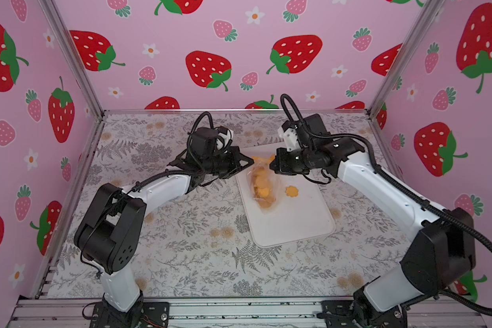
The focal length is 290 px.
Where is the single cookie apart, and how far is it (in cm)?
(291, 191), 99.0 cm
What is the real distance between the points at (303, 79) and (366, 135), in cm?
34.3
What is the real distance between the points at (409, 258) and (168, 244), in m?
0.638
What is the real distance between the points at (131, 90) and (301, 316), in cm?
99.6
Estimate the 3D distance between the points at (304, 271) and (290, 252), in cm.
6.3
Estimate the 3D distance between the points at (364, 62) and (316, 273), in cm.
78.0
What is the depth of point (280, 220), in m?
0.934
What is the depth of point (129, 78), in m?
1.144
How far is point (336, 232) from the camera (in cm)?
90.2
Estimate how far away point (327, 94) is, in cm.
122.0
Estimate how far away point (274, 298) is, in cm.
78.2
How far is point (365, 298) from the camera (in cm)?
65.5
